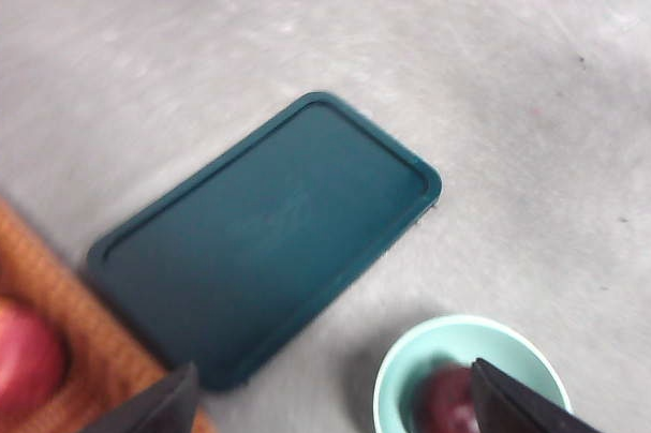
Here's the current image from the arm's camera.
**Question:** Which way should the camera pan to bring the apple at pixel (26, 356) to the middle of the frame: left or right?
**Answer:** left

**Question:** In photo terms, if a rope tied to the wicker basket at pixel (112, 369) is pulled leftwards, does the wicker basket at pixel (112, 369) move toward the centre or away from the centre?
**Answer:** away from the centre

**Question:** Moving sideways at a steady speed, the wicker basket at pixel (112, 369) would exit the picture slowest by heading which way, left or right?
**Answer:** right

